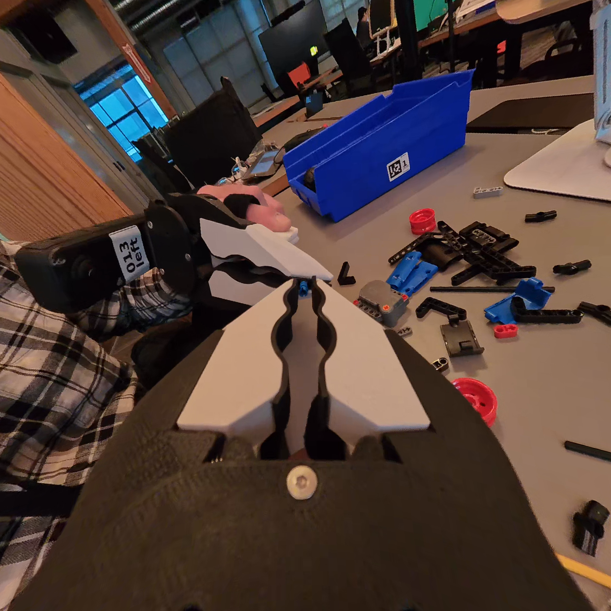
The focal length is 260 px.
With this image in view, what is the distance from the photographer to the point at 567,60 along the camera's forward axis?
153.2 cm

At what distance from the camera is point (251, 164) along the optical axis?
920 millimetres

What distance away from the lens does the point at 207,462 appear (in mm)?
56

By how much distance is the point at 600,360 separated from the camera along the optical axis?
0.17m

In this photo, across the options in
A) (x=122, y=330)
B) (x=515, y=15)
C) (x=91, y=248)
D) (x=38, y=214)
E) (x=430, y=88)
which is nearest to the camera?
(x=91, y=248)

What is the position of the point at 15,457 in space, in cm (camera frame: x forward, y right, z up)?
(18.9, -21.4, -11.2)

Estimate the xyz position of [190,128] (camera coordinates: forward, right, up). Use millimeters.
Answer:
(994, -446, 686)

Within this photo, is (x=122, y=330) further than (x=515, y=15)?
Yes

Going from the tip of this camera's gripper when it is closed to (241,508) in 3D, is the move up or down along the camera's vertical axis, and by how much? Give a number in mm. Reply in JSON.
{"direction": "down", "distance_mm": 51}

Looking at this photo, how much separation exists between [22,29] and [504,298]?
21.309 feet

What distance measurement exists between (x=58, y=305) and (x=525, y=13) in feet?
1.55

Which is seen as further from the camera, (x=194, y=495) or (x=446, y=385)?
(x=446, y=385)

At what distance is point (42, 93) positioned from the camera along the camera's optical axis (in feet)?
11.48

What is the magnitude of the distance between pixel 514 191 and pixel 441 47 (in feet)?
7.86

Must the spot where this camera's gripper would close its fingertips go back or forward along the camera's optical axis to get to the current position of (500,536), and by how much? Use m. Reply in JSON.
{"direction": "back", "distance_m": 0.109}

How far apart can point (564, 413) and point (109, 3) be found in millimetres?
6093

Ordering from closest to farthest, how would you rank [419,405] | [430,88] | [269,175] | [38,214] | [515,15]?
1. [419,405]
2. [515,15]
3. [430,88]
4. [38,214]
5. [269,175]

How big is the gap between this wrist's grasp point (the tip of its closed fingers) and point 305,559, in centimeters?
12.5

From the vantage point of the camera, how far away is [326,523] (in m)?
0.04

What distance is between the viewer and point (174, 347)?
557 mm

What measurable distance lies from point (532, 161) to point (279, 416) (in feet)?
1.50

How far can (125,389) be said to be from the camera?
295 mm

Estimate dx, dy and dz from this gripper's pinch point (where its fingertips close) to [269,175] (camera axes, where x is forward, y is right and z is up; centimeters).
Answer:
(60.9, -10.9, 37.1)

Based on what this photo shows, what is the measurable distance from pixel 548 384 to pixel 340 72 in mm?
4819

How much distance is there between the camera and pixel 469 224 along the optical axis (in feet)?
1.03

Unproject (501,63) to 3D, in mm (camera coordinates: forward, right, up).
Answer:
(2100, 1605, 1980)

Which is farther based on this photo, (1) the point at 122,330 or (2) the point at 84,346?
(1) the point at 122,330
